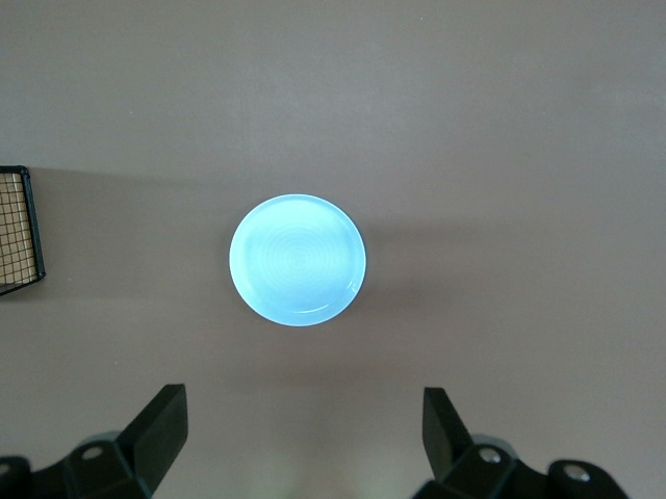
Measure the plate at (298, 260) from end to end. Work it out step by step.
Actual span ≈ 18.9 cm
Edges: (229, 260), (366, 260)
Span in pixels = 366 - 229 = 137 px
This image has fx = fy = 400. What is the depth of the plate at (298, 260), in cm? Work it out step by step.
Depth = focal length × actual span / span in pixels = 400 × 18.9 / 137 = 55.2 cm
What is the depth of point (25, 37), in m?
0.504
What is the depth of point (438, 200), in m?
0.547
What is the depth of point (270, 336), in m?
0.591
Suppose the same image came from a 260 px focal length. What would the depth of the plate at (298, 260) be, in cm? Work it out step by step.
Depth = focal length × actual span / span in pixels = 260 × 18.9 / 137 = 35.9 cm
